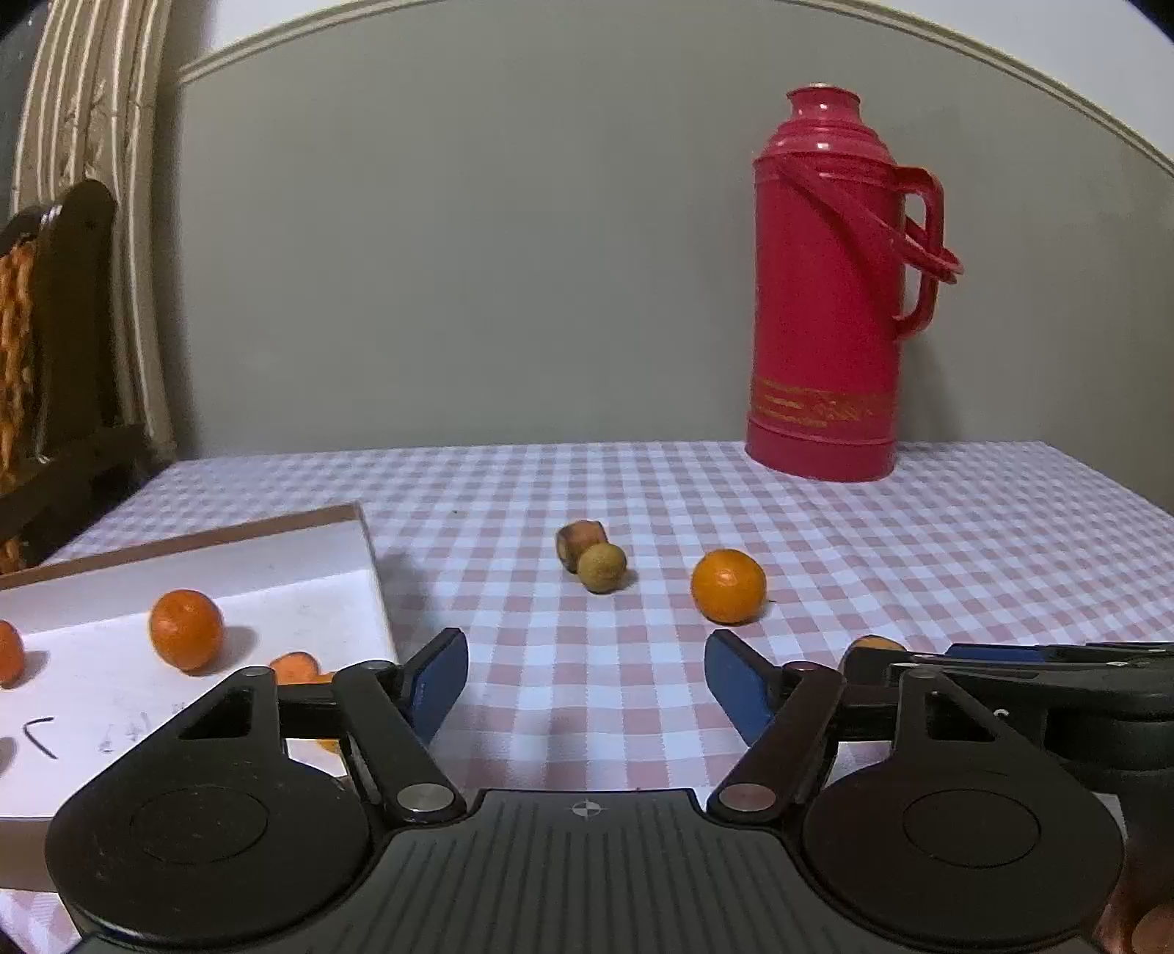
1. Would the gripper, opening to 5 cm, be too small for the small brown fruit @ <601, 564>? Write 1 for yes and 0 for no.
0
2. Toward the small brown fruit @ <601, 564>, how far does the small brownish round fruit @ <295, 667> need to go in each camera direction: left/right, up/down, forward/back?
right 12.5 cm, then up 3.4 cm, then forward 9.5 cm
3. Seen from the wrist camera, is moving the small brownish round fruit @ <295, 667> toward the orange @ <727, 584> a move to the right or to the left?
right
